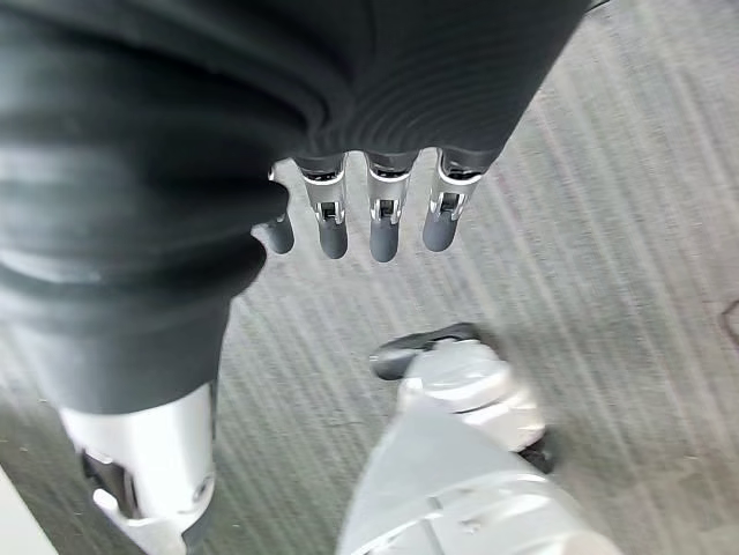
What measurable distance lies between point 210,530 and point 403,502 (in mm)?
761

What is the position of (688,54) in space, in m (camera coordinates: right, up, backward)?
(0.499, 0.359, -0.526)

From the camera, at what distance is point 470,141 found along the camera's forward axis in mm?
92

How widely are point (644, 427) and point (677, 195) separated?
0.40m

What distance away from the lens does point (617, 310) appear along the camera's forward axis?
61.1 centimetres

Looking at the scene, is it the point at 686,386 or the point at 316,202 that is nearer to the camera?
the point at 316,202

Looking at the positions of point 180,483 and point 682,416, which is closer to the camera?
point 180,483

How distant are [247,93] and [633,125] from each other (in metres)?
0.71

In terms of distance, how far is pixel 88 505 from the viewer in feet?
2.66

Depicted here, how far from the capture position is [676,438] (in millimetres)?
647

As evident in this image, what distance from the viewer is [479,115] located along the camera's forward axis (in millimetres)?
81

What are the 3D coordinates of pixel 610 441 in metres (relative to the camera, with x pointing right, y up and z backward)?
(0.466, -0.260, -0.660)

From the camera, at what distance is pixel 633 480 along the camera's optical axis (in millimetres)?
673

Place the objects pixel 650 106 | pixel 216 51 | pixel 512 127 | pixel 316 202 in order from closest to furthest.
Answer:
pixel 216 51 < pixel 512 127 < pixel 316 202 < pixel 650 106

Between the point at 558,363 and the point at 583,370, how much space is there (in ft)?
0.15

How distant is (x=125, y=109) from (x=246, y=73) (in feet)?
0.05

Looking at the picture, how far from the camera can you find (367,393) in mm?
692

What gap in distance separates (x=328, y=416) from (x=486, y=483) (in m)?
0.51

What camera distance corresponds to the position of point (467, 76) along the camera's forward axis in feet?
0.22

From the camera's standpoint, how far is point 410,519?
0.22 meters

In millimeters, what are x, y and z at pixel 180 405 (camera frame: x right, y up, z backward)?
(-31, -19, -65)

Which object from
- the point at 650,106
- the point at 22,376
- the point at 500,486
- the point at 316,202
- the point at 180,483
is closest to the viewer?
the point at 180,483
